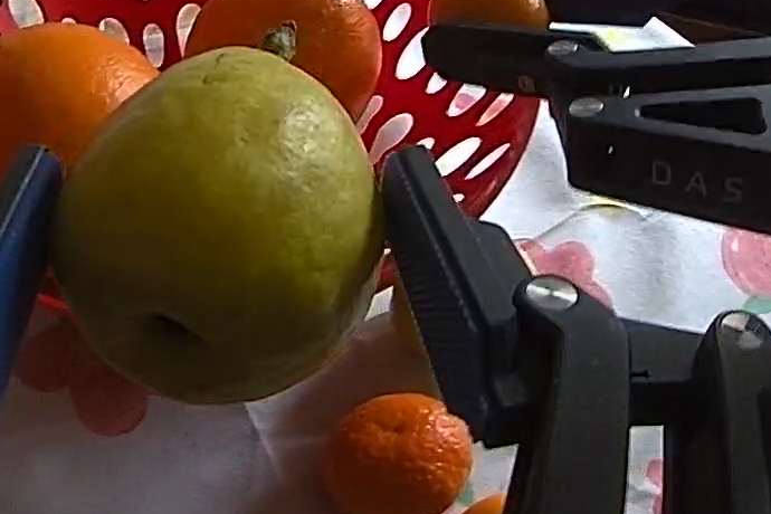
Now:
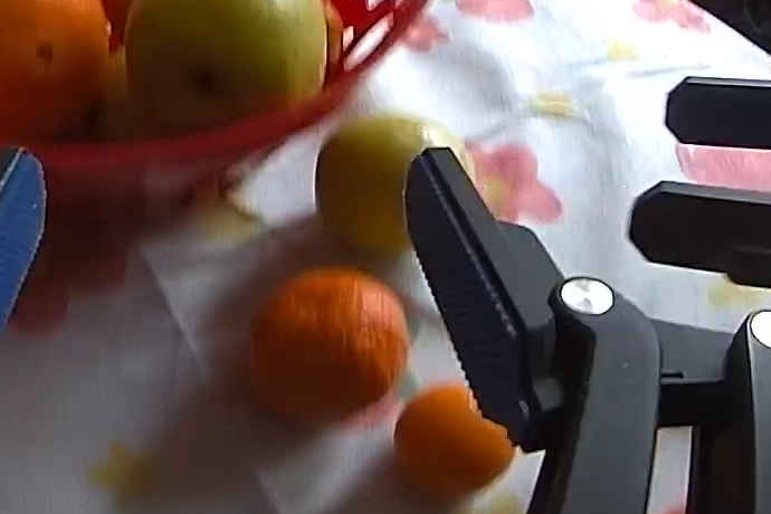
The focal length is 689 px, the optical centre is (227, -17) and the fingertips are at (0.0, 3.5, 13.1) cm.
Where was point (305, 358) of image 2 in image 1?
[381, 479]
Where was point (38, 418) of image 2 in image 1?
out of view
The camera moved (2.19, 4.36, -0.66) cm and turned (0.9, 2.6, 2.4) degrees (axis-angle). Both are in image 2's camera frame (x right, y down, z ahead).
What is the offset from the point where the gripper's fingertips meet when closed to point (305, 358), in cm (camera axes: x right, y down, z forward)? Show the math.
Same point in image 1: (381, 479)
Lens distortion: too large to triangulate
Depth ≈ 16.0 cm
Right of the camera ≈ 2.1 cm
Down from the camera ≈ 9.8 cm
From the fingertips = (right, down, depth) - fingertips = (2.1, 9.8, 16.0) - (0.0, 3.5, 13.1) = (2.1, 6.3, 2.9) cm
Between the fingers? no
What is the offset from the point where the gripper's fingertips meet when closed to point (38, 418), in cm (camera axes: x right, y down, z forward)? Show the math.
Same point in image 1: out of view, so can't triangulate
Depth ≈ 17.2 cm
Right of the camera ≈ -5.7 cm
Down from the camera ≈ 13.1 cm
From the fingertips = (right, down, depth) - fingertips = (-5.7, 13.1, 17.2) - (0.0, 3.5, 13.1) = (-5.7, 9.6, 4.1) cm
Between the fingers? no
